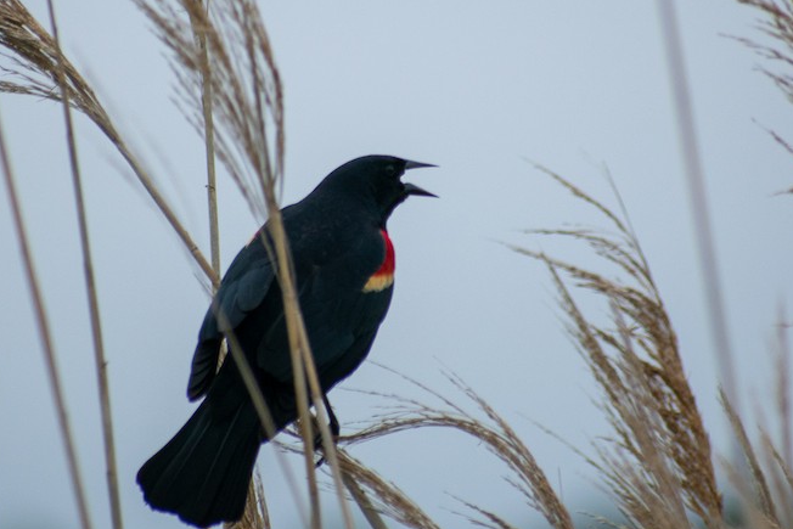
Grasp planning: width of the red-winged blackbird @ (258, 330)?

7.4 cm

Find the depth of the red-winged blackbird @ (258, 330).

That's 73.2 cm.

